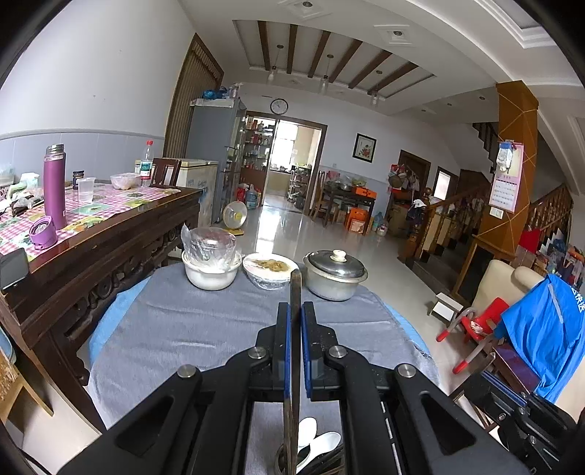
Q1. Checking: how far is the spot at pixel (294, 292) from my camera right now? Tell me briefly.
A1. Roughly 0.12 m from the viewpoint.

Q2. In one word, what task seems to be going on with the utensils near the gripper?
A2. Grasping

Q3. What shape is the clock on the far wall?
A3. The clock is round.

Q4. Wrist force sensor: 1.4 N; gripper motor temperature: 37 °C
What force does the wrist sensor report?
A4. 1.4 N

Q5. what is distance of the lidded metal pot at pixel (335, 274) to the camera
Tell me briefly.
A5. It's 0.67 m away.

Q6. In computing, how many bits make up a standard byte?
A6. Eight bits

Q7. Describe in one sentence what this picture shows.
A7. A dark gripper reaches over utensils on a grey-covered table holding bowls and a lidded pot, in a large room with a patterned-cloth counter on the left and a staircase on the right.

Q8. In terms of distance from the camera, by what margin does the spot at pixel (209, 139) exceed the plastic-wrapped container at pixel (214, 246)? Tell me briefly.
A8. Approximately 2.07 m.

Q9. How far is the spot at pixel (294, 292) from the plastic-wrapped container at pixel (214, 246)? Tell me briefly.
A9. Close to 0.51 m.

